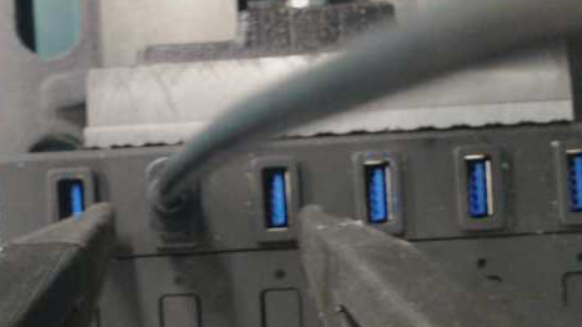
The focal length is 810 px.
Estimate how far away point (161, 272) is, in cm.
16.6
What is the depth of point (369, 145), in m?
0.167
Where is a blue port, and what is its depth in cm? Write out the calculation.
Location: (577, 157)
Edges: (577, 151), (577, 211)
Apparent span = 211 − 151 = 60 px
Physical span ≈ 1.2 cm
Depth = focal length × physical span ÷ apparent span = 810 × 1.2 ÷ 60 = 16.2 cm
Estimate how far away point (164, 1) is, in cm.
19.4
